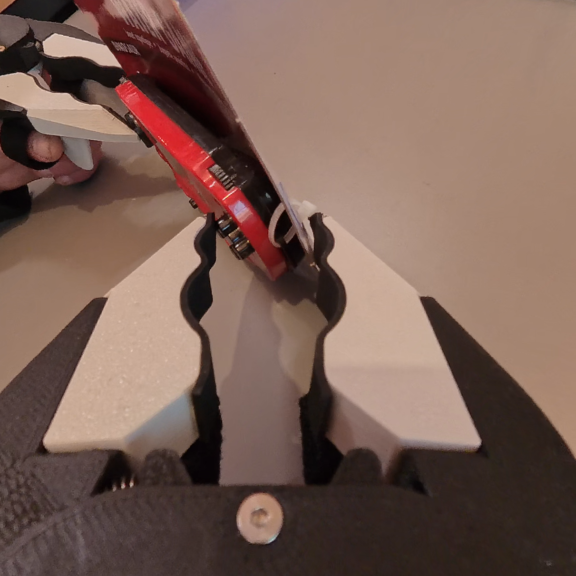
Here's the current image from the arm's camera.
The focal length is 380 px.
Q1. Camera-to-point (74, 21) range? Reply in plain English.
A1. About 57.9 cm from the camera.

Q2. Camera-to-point (48, 448) range? Reply in plain English.
A2. About 6.2 cm from the camera.

Q3. Camera-to-point (54, 354) range? Reply in plain English.
A3. About 7.6 cm from the camera.

Q4. Camera-to-point (55, 72) range? Reply in plain English.
A4. About 23.9 cm from the camera.

Q5. Camera-to-point (419, 69) range? Reply in plain English.
A5. About 23.7 cm from the camera.

